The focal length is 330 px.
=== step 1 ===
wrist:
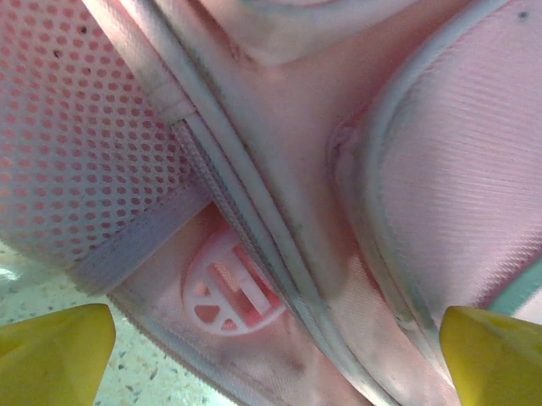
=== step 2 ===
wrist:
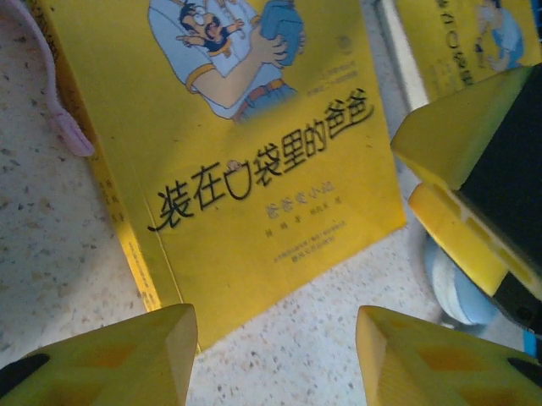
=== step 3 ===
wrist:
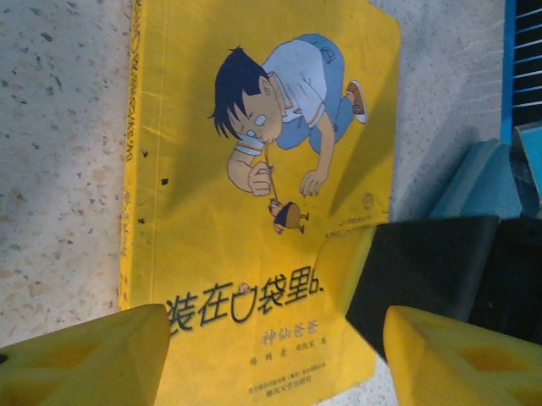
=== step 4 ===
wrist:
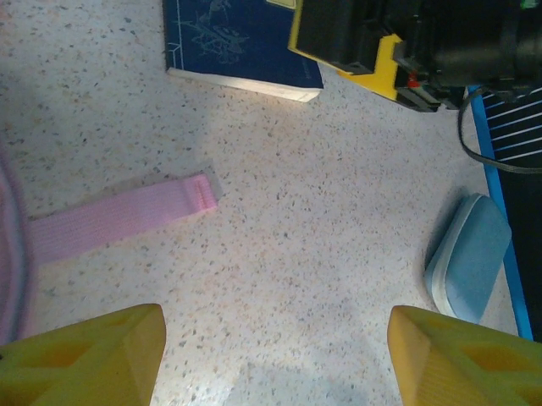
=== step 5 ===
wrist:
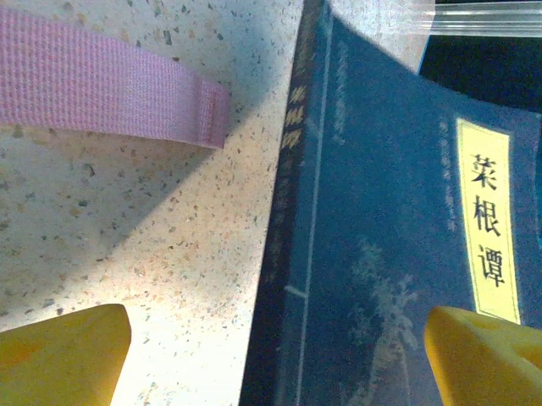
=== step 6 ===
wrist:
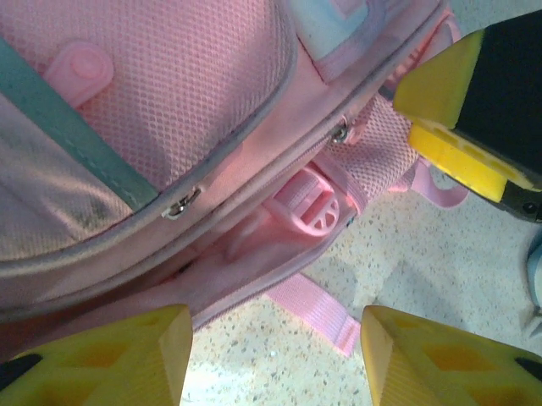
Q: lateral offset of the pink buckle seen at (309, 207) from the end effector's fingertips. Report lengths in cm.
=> Right: 1.7 cm.
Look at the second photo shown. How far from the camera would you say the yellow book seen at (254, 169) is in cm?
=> 14.0 cm.
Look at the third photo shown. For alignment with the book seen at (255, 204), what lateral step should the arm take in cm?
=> Left: 0.9 cm.
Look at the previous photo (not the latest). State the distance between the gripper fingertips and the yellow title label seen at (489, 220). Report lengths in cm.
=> 11.3 cm.
